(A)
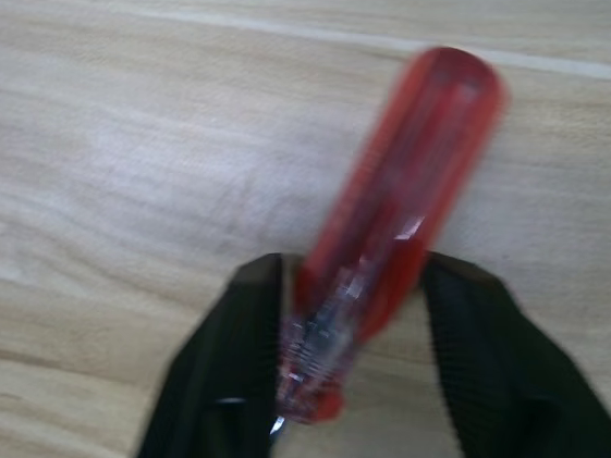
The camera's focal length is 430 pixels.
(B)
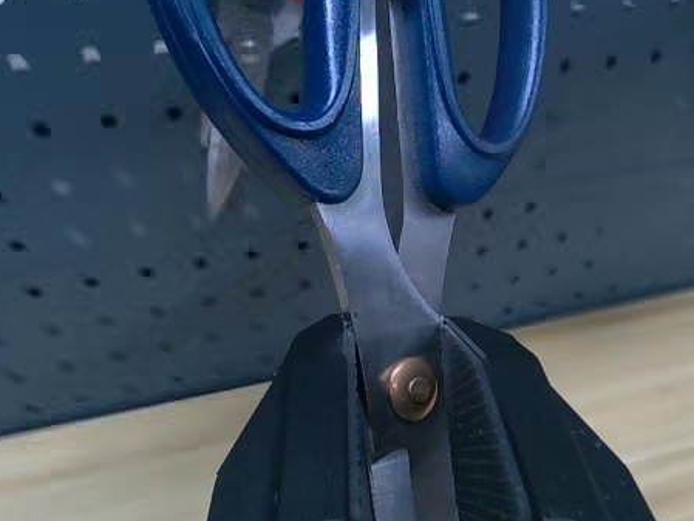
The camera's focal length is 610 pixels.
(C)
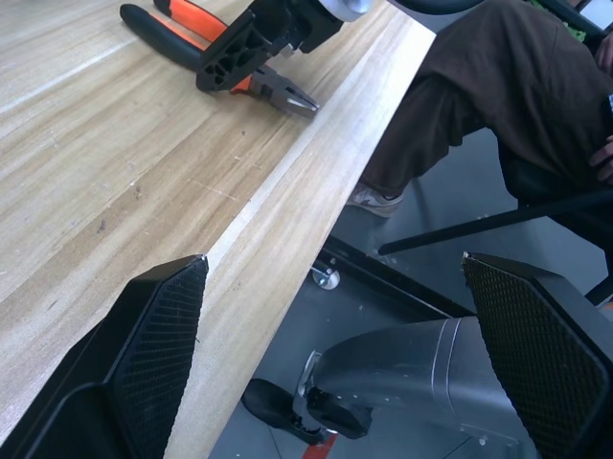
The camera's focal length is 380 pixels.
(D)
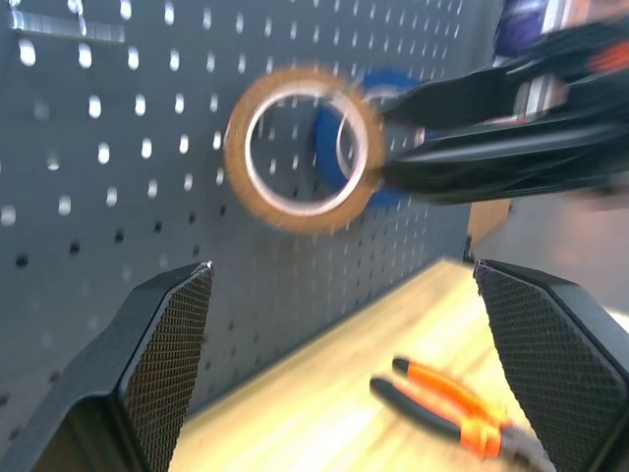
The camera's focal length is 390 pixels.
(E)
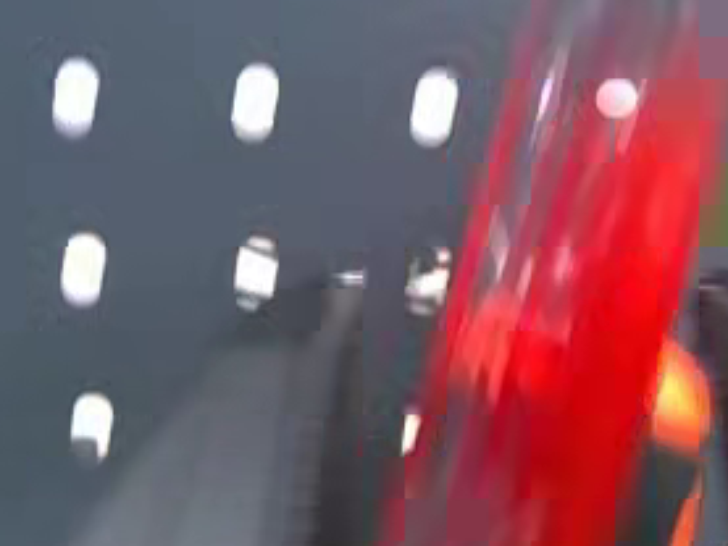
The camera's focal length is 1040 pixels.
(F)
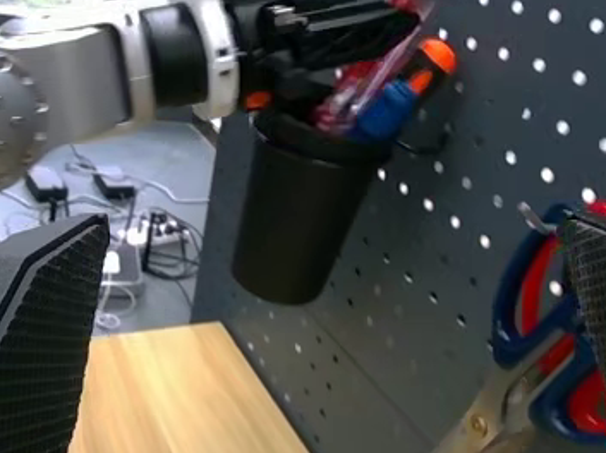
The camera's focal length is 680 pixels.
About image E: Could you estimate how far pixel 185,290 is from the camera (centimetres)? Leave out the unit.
14.4

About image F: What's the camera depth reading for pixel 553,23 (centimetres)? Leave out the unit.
30.6

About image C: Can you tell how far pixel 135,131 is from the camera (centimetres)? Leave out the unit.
22.9

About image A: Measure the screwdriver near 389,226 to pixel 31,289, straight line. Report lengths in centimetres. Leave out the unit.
10.0

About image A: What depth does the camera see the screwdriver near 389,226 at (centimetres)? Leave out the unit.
9.7

